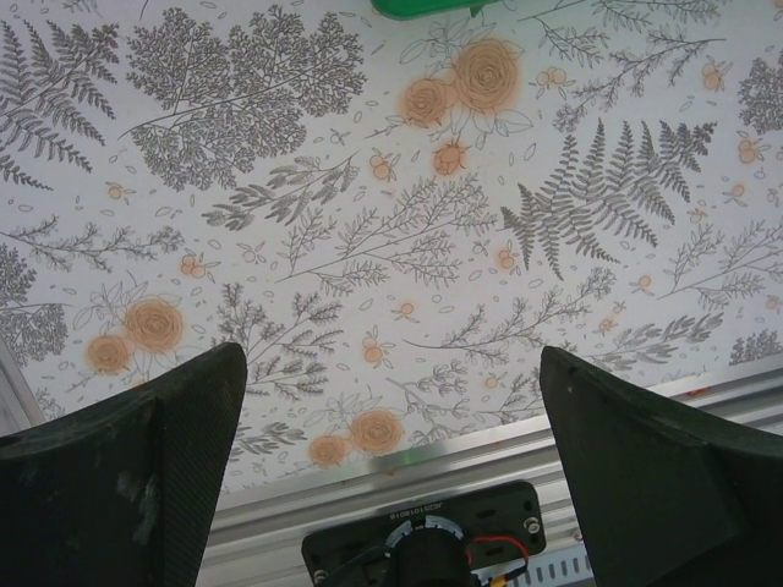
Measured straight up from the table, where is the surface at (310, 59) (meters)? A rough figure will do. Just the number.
0.00
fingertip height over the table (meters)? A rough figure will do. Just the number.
0.19
